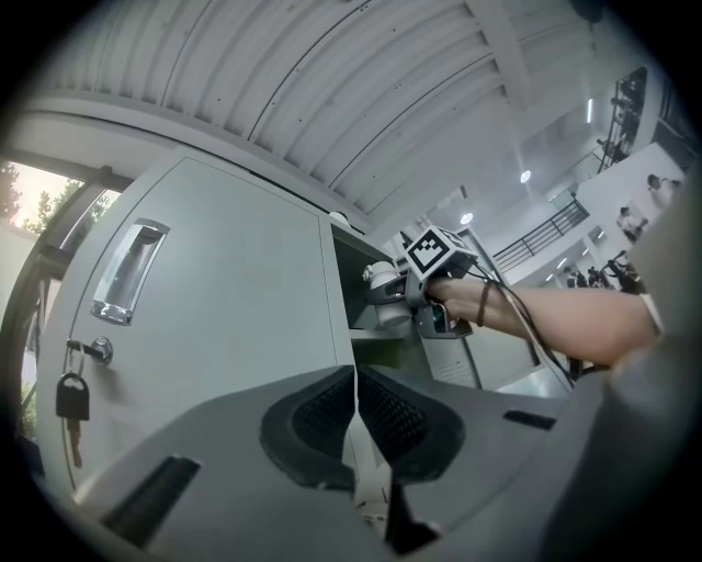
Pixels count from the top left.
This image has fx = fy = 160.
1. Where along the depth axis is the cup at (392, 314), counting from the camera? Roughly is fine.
29 centimetres
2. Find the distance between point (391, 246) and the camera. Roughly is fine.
202 centimetres
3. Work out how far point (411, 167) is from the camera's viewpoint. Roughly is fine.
125 centimetres
